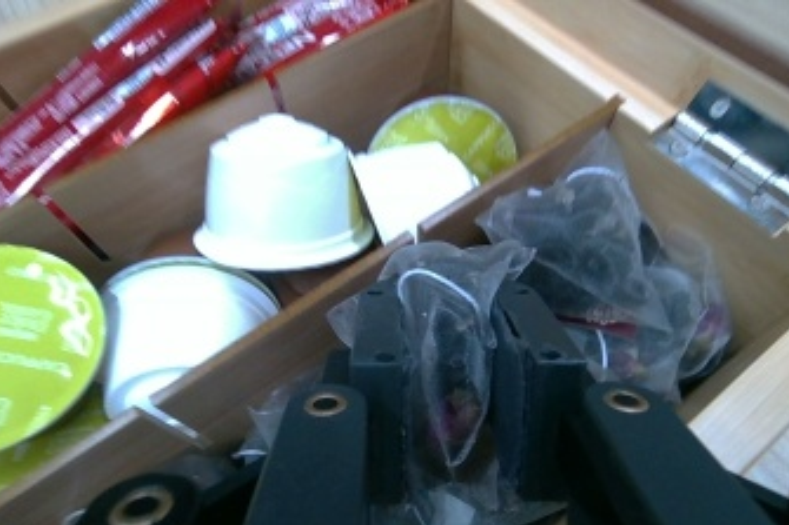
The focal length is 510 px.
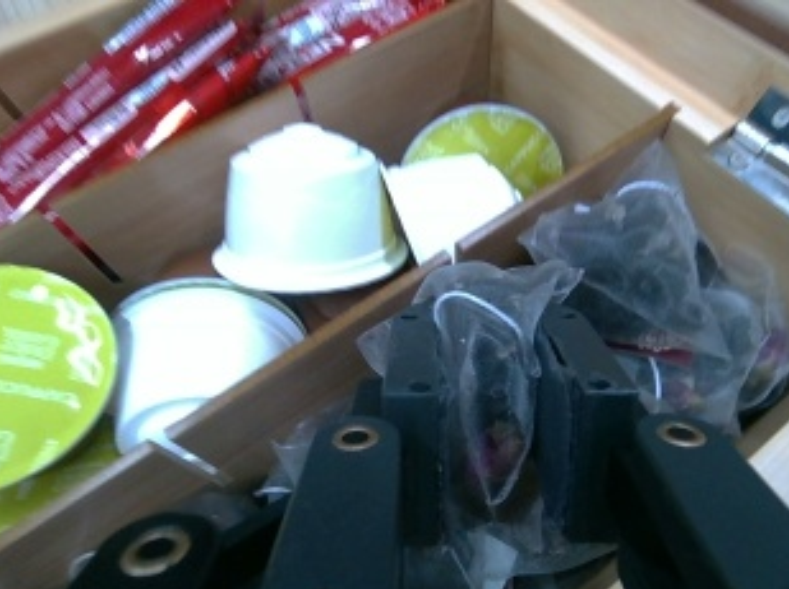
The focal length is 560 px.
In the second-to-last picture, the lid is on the left.
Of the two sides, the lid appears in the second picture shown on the left.
